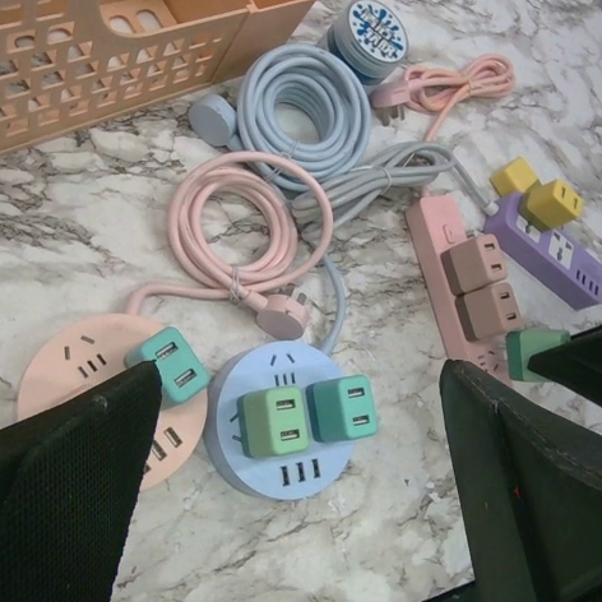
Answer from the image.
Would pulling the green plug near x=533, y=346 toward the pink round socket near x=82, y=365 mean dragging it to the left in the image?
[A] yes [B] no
[A]
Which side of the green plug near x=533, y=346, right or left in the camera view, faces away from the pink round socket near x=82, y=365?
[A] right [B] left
[A]
